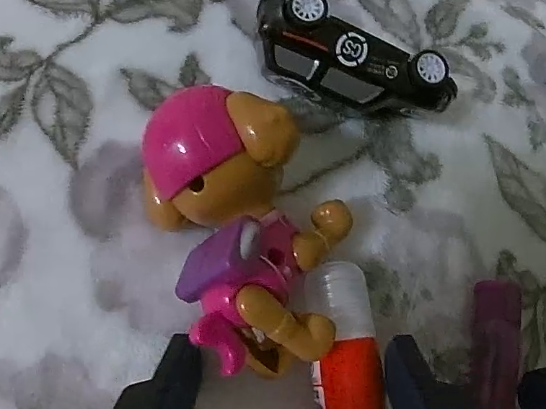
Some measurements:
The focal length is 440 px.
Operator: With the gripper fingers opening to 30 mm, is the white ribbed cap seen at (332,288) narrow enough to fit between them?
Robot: Yep.
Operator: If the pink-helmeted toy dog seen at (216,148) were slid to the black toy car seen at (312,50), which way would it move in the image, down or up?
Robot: Up.
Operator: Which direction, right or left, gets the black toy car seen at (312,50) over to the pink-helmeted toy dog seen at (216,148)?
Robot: Left.
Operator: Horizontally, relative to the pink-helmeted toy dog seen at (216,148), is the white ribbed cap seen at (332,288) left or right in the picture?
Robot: Right.
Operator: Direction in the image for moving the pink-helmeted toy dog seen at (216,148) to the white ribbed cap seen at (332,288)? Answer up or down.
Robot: Down.
